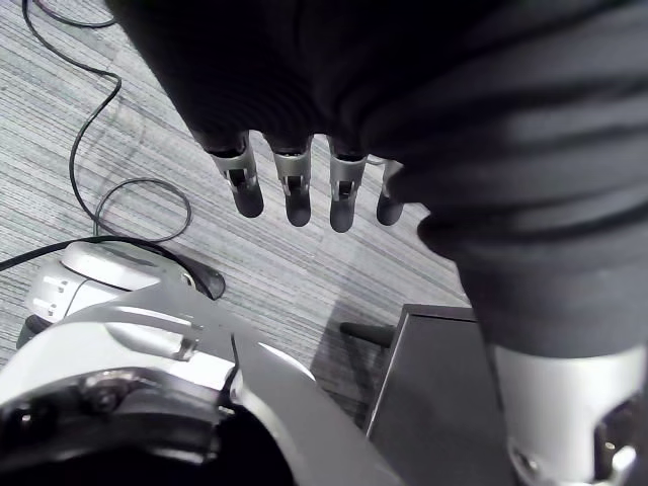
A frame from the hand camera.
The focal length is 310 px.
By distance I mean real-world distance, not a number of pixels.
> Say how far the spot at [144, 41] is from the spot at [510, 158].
They're about 7 centimetres apart.
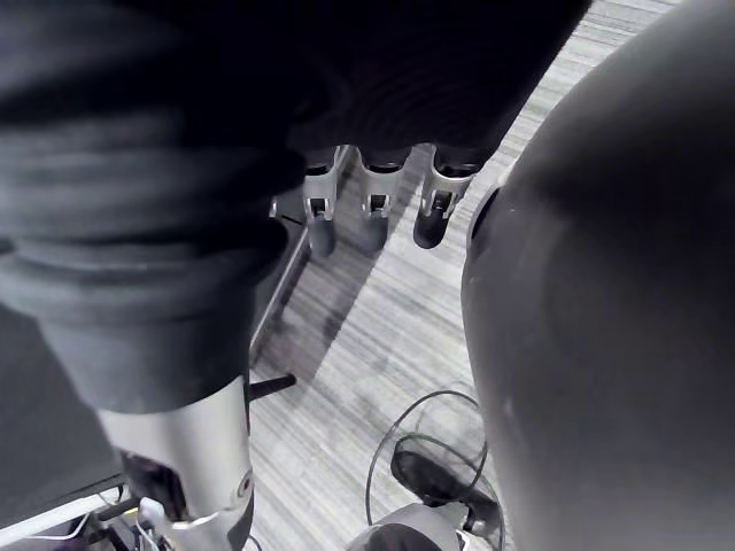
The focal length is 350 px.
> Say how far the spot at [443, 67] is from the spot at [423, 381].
They're about 61 centimetres apart.
